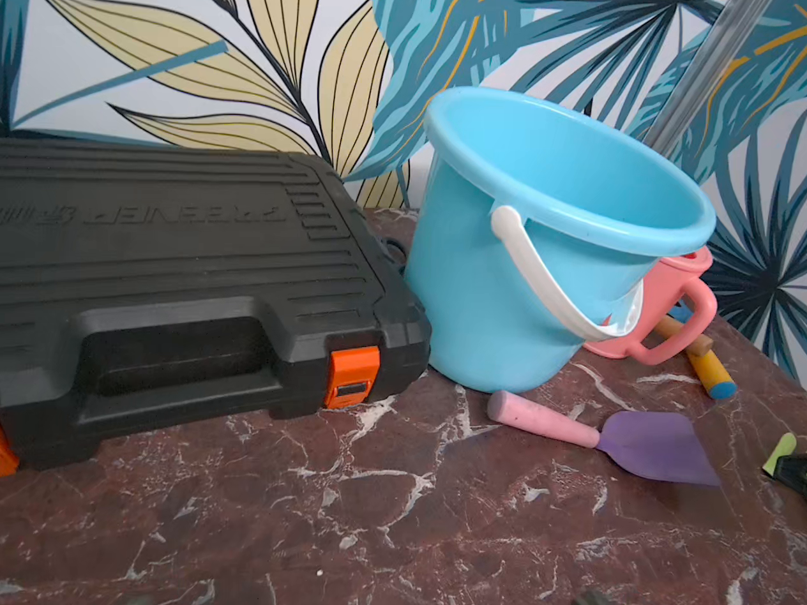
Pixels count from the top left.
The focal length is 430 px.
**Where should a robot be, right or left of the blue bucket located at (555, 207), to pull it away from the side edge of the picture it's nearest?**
left

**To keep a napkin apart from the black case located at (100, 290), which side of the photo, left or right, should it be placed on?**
right

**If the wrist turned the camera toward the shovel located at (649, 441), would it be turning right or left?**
right

